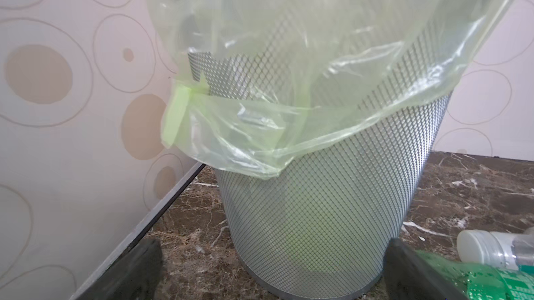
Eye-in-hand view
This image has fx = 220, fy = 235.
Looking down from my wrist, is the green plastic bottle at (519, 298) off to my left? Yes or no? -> no
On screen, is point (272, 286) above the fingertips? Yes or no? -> No.
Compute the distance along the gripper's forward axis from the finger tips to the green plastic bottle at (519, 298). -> 3.4 centimetres from the fingertips.
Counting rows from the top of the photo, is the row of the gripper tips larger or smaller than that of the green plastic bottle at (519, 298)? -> The row number is smaller for the gripper tips.
